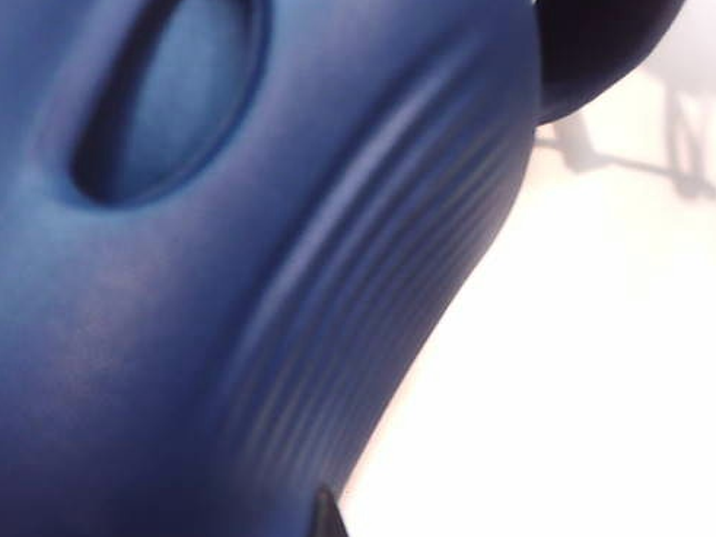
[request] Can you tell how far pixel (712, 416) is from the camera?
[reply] Approximately 10.4 inches.
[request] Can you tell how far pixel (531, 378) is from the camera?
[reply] Approximately 9.0 inches.
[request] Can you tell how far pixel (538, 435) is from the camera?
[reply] Approximately 8.8 inches.
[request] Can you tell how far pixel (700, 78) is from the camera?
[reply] Approximately 12.4 inches.
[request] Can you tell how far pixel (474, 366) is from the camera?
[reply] Approximately 8.6 inches.
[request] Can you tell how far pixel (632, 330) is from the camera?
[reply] Approximately 10.1 inches.
